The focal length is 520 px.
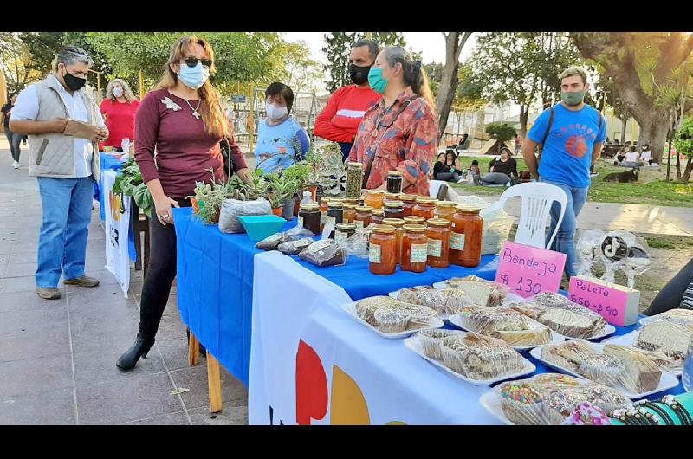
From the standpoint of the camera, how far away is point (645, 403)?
1.02 metres

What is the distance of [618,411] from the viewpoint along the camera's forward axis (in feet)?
3.25

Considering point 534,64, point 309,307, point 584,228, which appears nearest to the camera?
point 309,307

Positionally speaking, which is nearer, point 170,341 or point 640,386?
point 640,386

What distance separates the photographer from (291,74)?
141 ft

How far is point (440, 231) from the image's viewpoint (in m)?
1.99

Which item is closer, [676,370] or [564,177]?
[676,370]

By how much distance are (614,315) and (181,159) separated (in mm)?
2407

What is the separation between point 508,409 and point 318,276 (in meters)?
0.93

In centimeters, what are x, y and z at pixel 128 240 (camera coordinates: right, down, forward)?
(-200, 10, 473)

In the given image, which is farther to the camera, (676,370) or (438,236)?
(438,236)

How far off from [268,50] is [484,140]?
62.7ft

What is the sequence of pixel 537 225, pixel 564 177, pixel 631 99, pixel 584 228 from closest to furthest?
pixel 537 225, pixel 564 177, pixel 584 228, pixel 631 99

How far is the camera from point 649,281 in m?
5.31

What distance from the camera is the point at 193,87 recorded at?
301cm

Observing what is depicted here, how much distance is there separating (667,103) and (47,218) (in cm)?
1684

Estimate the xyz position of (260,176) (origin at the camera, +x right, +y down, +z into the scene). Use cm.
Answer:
(-52, -32, 313)

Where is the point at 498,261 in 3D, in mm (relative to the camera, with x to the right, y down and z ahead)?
(610, 130, 2072)

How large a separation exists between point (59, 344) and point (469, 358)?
3.22 metres

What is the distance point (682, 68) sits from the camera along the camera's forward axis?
16.4 m

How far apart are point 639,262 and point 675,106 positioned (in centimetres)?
1596

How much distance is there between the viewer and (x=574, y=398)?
3.43 ft

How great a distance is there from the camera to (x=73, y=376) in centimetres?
306
